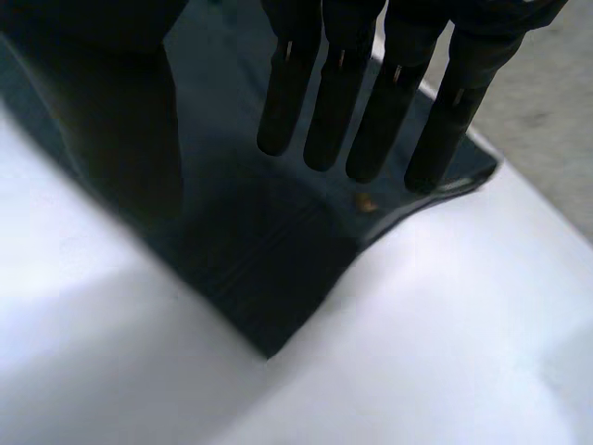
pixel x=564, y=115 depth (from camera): 21.0 in.
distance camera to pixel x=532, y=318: 12.2 in.
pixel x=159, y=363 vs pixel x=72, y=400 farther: Pixel x=159, y=363.
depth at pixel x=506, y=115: 23.0 in.
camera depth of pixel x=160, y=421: 5.3 in.
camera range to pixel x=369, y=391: 7.4 in.
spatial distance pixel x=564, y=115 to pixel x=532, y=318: 15.0 in.
